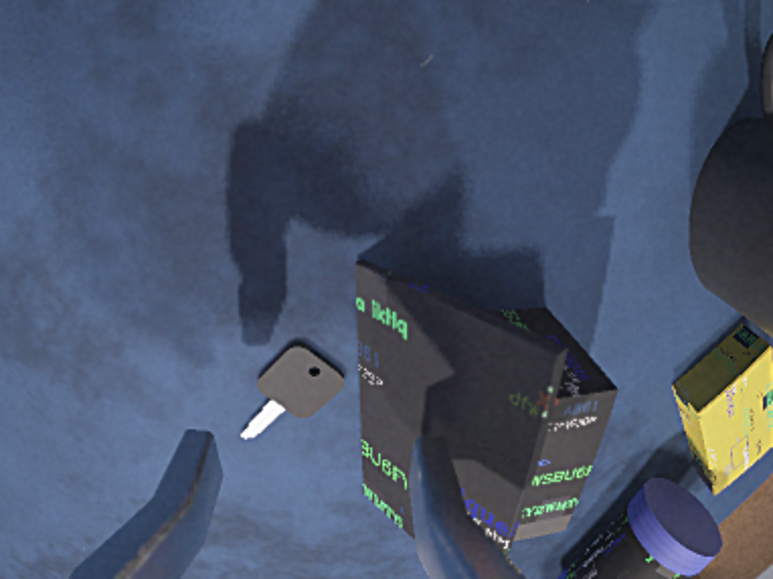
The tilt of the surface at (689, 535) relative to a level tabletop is 90 deg.
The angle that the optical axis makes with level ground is 65 deg.
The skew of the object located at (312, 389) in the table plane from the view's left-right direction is 45 deg.
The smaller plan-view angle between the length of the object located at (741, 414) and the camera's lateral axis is 53 deg.
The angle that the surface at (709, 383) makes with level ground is 90 deg.
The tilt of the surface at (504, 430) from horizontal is 56 deg.
